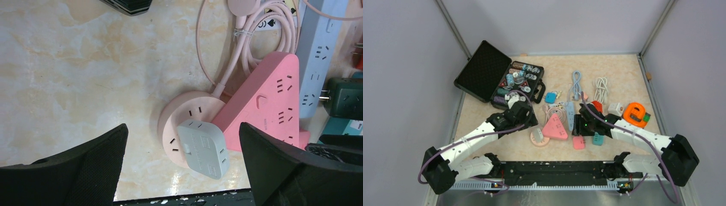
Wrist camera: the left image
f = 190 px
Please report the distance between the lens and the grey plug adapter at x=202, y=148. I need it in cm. ~19.5 centimetres
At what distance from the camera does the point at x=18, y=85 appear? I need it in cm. ~18.5 centimetres
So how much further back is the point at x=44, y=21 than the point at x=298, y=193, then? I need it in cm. ~10.3 centimetres
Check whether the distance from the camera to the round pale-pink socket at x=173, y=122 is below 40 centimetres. yes
